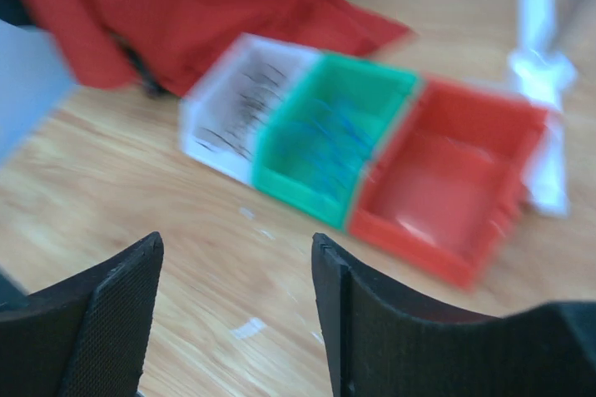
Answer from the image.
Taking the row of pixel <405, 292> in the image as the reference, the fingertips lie above it.
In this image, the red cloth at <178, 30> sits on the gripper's left.
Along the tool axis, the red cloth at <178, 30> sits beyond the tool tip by 0.405 meters.
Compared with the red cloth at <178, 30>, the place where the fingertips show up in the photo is lower.
